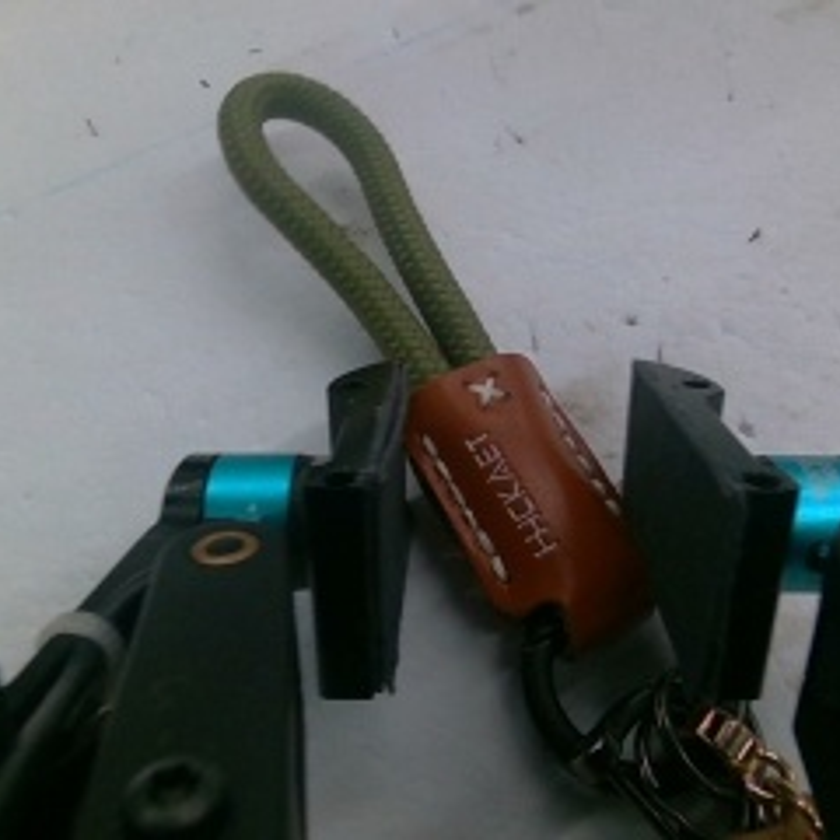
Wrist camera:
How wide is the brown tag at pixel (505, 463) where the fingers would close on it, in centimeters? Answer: 1.9 cm.
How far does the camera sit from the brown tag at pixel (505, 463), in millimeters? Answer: 88 mm.
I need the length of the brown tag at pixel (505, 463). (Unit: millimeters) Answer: 36 mm.
